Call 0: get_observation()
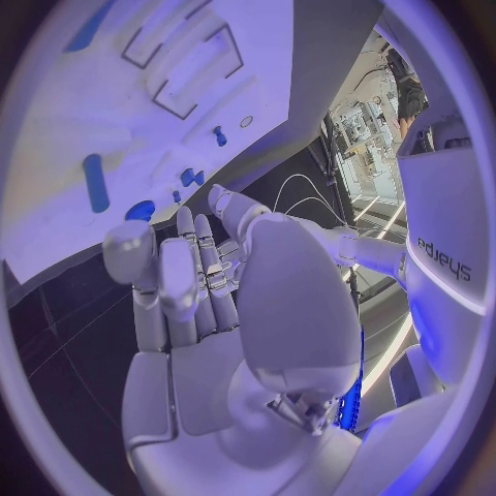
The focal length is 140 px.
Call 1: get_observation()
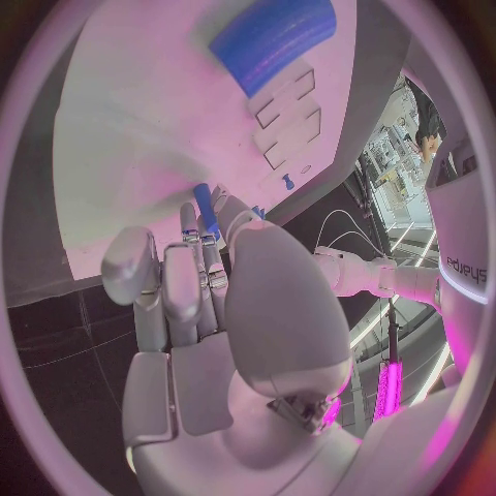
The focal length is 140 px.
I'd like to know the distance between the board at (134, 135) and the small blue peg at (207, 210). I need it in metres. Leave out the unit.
0.080
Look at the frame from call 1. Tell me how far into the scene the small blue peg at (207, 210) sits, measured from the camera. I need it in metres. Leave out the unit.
0.128
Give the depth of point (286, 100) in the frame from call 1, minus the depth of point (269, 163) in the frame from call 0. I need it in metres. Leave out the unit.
-0.441
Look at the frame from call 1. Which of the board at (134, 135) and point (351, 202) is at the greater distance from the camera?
point (351, 202)
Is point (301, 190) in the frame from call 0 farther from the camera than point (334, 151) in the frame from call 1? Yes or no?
yes
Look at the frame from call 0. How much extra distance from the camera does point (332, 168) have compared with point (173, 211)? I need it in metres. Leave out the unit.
0.230
